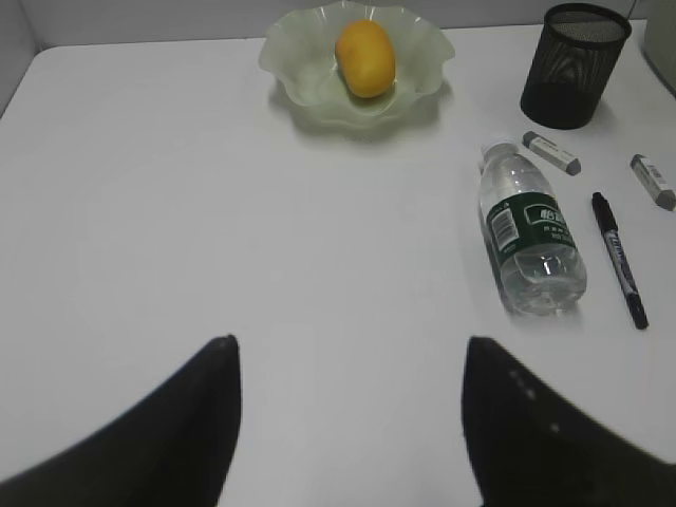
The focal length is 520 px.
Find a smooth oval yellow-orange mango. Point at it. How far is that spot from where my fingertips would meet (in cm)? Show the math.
Where the fingertips would meet: at (348, 372), depth: about 12.0 cm
Smooth oval yellow-orange mango: at (364, 53), depth: about 56.3 cm
Forward = object depth - fingertip depth = 56.3 - 12.0 = 44.3 cm
Right of the fingertips: about 2.7 cm
Down from the fingertips: about -22.8 cm
Straight-line distance = sqrt(forward^2 + right^2 + down^2) = sqrt(44.3^2 + 2.7^2 + (-22.8)^2) = 49.9 cm
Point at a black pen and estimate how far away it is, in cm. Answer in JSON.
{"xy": [602, 208], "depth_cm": 46.9}
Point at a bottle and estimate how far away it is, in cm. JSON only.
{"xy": [543, 274], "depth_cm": 37.7}
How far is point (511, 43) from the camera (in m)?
0.676
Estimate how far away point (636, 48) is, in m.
0.670
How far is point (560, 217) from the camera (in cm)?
40.6
